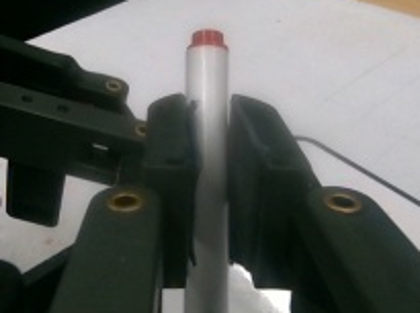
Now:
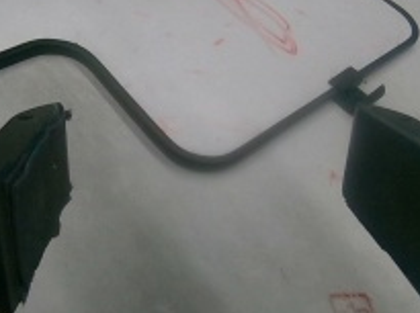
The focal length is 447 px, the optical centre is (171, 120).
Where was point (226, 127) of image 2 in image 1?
out of view
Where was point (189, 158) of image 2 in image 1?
out of view
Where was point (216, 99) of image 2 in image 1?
out of view
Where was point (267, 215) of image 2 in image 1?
out of view
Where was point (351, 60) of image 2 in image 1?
out of view
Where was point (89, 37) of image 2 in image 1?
out of view
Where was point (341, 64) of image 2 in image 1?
out of view
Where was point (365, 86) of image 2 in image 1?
out of view
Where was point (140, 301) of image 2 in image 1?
out of view
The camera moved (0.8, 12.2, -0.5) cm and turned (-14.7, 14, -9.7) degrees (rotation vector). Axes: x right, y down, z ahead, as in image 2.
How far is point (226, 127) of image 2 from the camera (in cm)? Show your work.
Same point in image 1: out of view, so can't triangulate
Depth ~ 16.5 cm
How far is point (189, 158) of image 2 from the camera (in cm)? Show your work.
Same point in image 1: out of view, so can't triangulate
Depth ~ 15.5 cm
